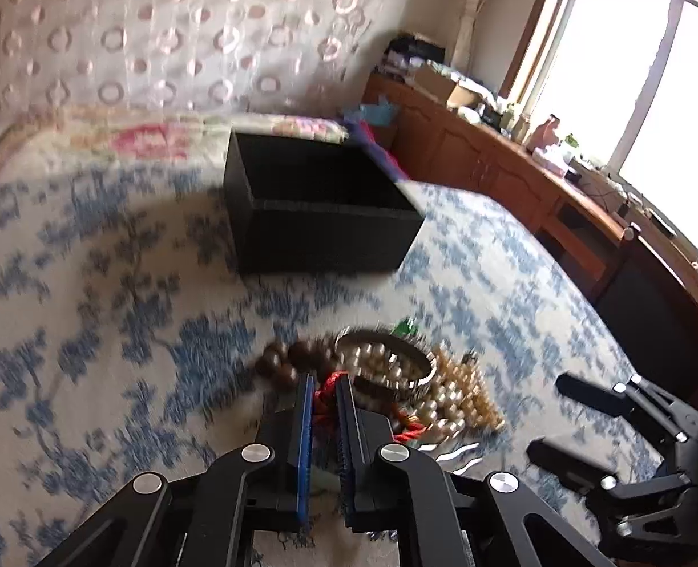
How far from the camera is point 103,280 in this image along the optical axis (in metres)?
0.185

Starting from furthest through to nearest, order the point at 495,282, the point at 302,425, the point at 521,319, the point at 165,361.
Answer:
the point at 495,282, the point at 521,319, the point at 165,361, the point at 302,425

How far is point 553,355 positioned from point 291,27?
2.109 metres

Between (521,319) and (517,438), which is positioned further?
(521,319)

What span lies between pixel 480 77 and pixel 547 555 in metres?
2.346

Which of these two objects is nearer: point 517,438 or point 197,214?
point 517,438

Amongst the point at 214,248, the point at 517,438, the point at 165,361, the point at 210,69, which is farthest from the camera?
the point at 210,69

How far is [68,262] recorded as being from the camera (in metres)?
0.183

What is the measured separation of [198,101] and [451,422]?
213.3 cm

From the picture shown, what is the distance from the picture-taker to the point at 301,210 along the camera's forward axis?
206 millimetres

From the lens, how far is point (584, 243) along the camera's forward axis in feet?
3.635

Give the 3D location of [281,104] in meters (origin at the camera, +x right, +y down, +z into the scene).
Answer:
(-0.402, -1.113, 1.948)

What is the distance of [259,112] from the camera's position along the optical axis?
1943 mm

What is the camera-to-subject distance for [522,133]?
152.7 centimetres

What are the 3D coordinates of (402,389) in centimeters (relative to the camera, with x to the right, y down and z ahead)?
(2.8, 5.4, 17.2)

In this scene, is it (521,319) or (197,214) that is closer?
(197,214)

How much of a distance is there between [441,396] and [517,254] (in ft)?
0.928

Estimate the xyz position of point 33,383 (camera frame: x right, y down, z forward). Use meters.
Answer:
(-0.163, 0.051, 0.122)

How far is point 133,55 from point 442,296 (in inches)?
79.98

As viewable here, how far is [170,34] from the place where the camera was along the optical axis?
1.352m

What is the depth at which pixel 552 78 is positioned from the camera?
154.0cm

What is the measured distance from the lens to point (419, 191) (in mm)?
433

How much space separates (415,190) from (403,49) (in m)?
1.988
